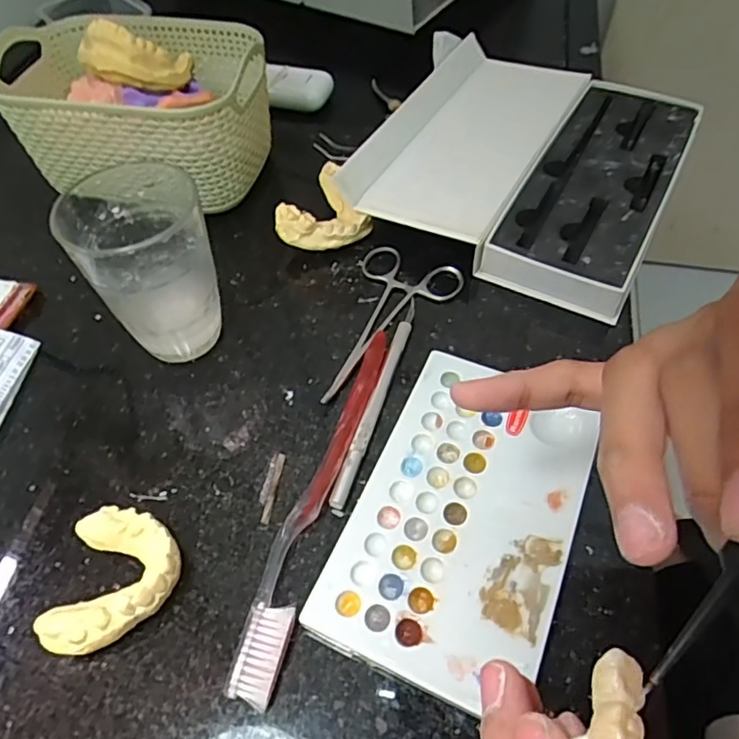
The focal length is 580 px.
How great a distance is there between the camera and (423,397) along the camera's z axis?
30.1 cm

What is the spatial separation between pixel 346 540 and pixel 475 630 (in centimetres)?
6.5

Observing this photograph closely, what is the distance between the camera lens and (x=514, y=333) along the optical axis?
0.34 m

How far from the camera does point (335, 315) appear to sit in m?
0.35

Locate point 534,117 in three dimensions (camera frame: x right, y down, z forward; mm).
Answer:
(117, -180, 415)

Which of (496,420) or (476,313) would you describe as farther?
(476,313)

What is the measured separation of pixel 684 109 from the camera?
0.42m

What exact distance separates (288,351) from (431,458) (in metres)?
0.11

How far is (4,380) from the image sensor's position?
1.049 feet

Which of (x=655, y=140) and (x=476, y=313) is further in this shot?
(x=655, y=140)

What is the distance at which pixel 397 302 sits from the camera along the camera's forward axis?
356 millimetres

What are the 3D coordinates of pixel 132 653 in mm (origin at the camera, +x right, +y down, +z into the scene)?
(-99, 119, 244)

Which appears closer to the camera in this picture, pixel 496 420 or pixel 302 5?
pixel 496 420

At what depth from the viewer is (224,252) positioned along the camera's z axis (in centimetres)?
38.6

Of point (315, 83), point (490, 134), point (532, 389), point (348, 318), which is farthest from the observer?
point (315, 83)

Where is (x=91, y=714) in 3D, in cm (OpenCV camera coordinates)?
(-11.1, 13.7, 23.2)

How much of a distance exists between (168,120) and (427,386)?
0.22m

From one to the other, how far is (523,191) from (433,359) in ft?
0.46

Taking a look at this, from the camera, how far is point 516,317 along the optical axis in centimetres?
34.6

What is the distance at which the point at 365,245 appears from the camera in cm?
38.5

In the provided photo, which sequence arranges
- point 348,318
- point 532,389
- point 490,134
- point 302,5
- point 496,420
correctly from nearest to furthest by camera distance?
point 532,389
point 496,420
point 348,318
point 490,134
point 302,5

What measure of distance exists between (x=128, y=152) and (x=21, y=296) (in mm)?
111

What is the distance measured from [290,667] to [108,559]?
0.323 ft
